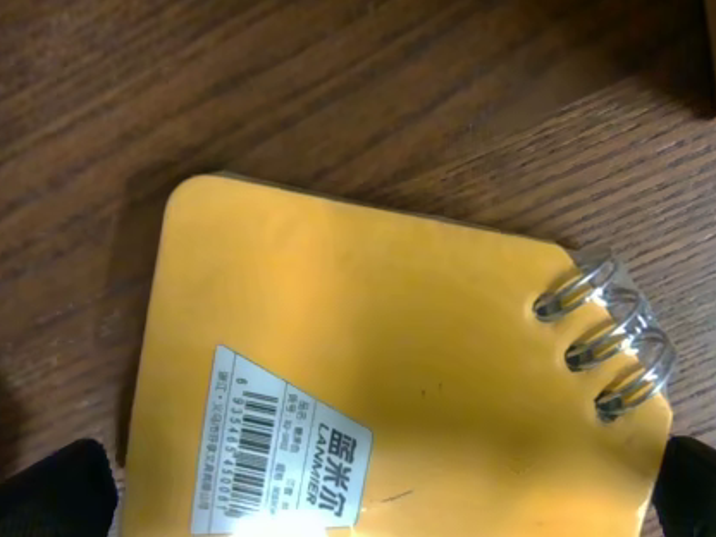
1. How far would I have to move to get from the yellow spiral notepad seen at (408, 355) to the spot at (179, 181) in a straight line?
49 mm.
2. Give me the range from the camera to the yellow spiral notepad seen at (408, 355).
83 mm.
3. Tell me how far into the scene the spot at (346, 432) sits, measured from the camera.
85 mm.
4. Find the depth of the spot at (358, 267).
83 mm.
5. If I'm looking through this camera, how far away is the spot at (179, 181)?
98 mm.
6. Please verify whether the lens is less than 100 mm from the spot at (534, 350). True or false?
True.
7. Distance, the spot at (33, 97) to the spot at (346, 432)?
78 mm.
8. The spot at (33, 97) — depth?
99 mm.
